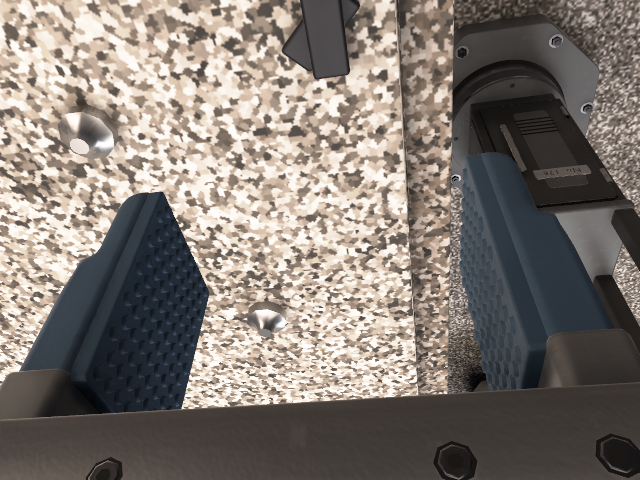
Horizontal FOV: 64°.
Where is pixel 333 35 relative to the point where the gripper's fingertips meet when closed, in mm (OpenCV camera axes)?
(6, -91, 101)

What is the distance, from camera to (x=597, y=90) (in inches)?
42.69

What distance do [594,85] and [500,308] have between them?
1122 millimetres

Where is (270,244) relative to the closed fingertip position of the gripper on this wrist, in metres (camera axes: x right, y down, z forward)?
(-0.033, 0.005, 0.207)

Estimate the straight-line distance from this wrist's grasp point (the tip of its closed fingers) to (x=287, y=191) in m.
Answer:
0.180

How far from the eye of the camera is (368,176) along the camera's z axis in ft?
0.982

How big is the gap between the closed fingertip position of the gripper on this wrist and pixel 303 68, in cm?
15.0

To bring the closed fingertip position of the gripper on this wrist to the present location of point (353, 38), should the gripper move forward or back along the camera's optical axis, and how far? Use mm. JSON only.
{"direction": "forward", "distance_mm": 113}

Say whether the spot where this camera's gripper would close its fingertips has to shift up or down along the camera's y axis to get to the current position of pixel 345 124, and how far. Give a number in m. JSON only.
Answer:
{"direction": "up", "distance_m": 0.061}

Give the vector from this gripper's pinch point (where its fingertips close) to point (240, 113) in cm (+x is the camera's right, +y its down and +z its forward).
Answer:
(-4.3, -6.6, 14.2)

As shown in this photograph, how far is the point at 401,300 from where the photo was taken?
37.4cm

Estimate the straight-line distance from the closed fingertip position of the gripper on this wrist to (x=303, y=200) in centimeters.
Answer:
18.3

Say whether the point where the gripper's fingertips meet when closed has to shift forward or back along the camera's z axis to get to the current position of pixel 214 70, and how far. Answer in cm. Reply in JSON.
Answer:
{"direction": "forward", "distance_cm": 12.6}

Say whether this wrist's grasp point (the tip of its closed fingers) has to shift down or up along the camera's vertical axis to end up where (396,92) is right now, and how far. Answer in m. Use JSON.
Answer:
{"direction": "up", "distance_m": 0.074}

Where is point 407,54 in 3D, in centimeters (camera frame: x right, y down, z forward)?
(4.9, -10.3, 28.5)

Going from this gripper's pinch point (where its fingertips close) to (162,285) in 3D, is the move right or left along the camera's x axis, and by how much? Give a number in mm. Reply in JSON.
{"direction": "left", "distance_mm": 36}

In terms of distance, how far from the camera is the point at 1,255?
0.352 meters

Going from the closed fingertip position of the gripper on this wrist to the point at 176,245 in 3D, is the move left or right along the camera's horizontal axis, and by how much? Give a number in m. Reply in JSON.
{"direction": "left", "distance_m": 0.036}

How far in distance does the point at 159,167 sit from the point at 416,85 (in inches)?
6.20

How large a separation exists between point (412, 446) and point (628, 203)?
2.562 feet
